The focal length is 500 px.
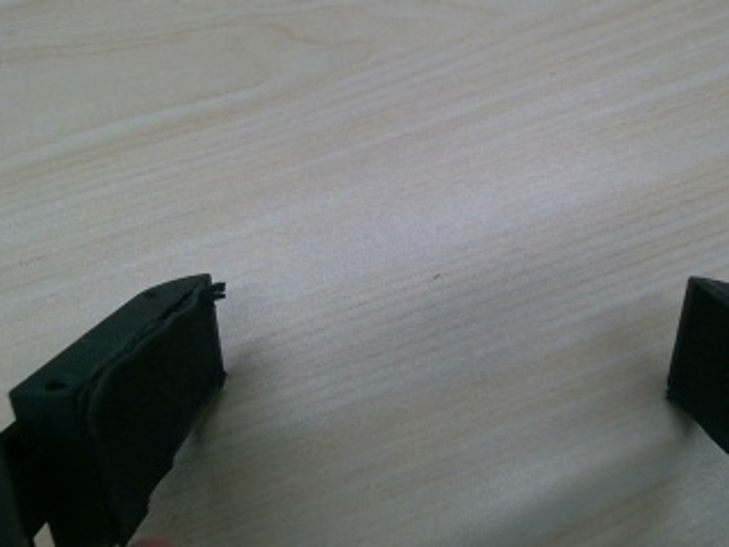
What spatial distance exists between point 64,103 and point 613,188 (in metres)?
0.147

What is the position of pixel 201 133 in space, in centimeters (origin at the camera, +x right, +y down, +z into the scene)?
(-4.2, -3.7, 13.2)

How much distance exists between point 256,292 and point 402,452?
0.046 m

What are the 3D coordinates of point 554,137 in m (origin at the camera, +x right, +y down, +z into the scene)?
(0.049, -0.035, 0.124)

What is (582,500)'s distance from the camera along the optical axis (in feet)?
0.283

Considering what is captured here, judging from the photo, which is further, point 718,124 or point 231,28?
point 231,28

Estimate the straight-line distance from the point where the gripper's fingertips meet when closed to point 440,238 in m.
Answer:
0.016

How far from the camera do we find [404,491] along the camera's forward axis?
3.52 inches

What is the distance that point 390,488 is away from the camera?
90 mm

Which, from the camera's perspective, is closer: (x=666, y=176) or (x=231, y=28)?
(x=666, y=176)

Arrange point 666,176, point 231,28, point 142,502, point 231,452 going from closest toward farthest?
1. point 142,502
2. point 231,452
3. point 666,176
4. point 231,28

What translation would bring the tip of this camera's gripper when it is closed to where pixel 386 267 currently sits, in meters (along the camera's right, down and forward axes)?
(-0.013, -0.009, -0.002)

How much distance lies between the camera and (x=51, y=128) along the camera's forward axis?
0.137 meters

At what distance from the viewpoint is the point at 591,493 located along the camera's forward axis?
8.7cm

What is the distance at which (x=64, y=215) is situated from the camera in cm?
12.4

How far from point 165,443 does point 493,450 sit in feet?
0.186

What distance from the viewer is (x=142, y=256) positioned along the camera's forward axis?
0.117m

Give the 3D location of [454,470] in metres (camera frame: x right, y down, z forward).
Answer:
(0.017, 0.037, 0.090)

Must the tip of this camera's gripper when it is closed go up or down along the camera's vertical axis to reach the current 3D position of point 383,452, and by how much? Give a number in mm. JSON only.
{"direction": "down", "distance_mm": 26}

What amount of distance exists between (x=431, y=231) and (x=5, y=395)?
0.094m

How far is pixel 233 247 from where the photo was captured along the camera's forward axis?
0.116 m

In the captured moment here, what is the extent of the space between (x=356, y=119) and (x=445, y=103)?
0.080ft

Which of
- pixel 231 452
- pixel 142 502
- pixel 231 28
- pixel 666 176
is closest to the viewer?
pixel 142 502

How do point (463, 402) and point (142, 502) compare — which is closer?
point (142, 502)

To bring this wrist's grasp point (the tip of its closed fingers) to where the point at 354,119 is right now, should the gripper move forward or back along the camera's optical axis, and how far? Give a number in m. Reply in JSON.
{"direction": "forward", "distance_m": 0.019}

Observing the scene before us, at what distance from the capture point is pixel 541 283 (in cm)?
10.6

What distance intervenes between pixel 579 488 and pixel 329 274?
6.5cm
